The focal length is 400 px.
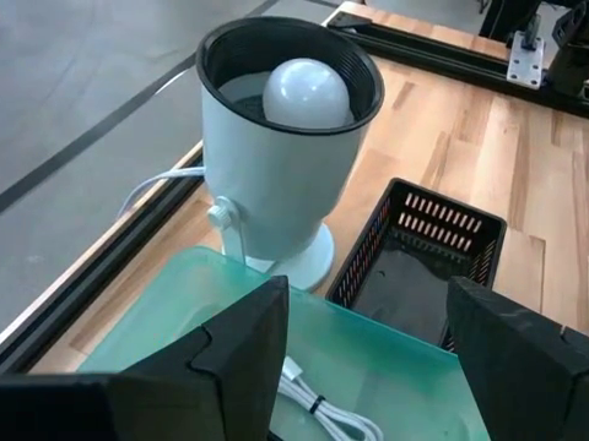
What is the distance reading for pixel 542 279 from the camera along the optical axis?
1.203 ft

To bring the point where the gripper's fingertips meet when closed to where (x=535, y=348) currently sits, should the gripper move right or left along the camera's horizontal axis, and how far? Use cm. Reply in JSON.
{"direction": "right", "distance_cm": 2.0}

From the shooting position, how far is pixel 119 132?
1.782 meters

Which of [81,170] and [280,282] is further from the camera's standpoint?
[81,170]

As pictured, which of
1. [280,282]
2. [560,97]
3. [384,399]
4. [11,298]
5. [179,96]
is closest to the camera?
[280,282]

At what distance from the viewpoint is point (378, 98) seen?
0.773 ft

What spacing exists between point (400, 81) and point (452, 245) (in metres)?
0.312

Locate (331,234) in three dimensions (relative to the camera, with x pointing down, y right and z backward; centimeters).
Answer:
(1.4, 3.8, -39.8)

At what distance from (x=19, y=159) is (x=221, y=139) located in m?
1.777

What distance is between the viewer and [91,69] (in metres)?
2.076

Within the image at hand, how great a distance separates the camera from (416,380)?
0.303m

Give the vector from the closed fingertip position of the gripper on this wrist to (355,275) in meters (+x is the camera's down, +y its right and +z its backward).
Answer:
(0.027, 0.032, -0.229)

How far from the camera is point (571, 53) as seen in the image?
1.674ft

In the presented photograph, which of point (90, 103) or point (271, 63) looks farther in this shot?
point (90, 103)

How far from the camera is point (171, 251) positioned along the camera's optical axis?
1.246ft

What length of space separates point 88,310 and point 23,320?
0.042 m

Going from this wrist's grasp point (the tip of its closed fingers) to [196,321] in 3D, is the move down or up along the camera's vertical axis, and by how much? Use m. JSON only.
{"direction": "down", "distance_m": 0.063}

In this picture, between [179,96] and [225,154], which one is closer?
[225,154]

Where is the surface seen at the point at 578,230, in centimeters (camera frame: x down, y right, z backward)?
(1.1, 31.4, -40.8)

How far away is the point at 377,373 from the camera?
1.008 ft

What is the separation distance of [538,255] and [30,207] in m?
1.639

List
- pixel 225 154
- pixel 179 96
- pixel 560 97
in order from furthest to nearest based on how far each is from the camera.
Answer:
1. pixel 179 96
2. pixel 560 97
3. pixel 225 154

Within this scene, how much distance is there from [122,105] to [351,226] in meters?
1.796

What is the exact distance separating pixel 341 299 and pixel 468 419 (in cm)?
13.1

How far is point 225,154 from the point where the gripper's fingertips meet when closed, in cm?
15.2

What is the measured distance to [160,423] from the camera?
44mm

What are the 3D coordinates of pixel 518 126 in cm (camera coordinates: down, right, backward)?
(-13.2, 31.4, -52.8)
